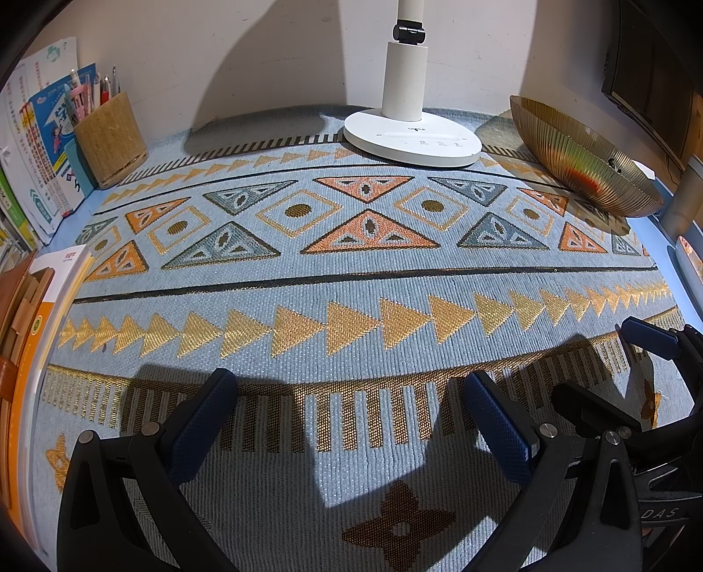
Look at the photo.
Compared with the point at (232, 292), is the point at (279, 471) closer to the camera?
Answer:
yes
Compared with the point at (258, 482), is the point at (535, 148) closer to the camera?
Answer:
no
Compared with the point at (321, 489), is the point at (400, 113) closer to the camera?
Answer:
no
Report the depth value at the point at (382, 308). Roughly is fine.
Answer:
5 inches
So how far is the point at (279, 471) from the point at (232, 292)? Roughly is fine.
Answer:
4 inches
